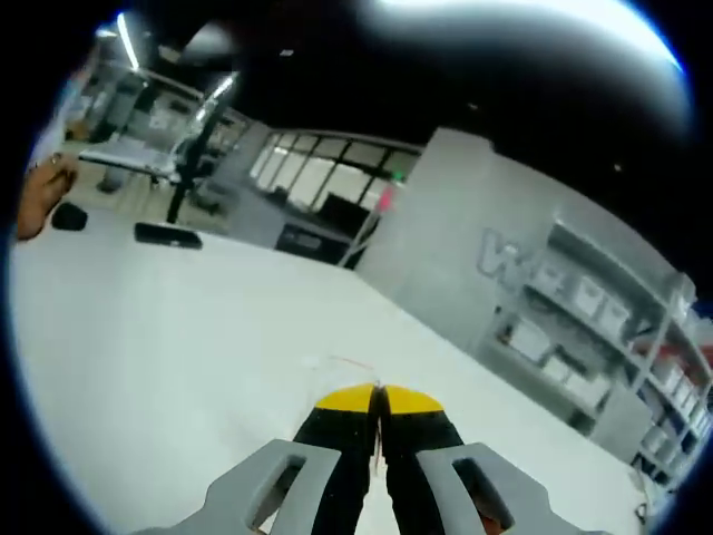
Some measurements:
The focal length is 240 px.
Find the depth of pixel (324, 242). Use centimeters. 247.4 cm
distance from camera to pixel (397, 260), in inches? 104.2 in
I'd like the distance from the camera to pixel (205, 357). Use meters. 0.208 m
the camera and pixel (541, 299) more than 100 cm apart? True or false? true
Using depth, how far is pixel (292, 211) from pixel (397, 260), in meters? 1.264 m
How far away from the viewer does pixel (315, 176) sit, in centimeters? 441.8 cm
